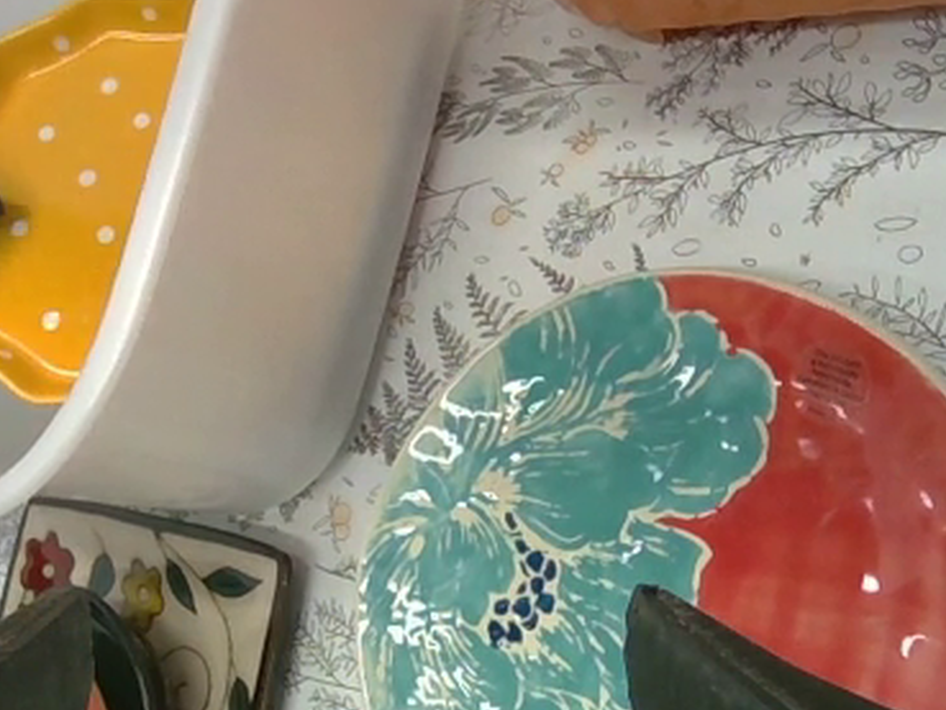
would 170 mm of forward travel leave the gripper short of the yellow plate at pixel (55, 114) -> Yes
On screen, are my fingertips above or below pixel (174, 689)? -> Above
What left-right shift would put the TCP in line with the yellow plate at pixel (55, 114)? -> 5.7 in left
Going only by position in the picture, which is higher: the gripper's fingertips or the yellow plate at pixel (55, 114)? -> The yellow plate at pixel (55, 114)
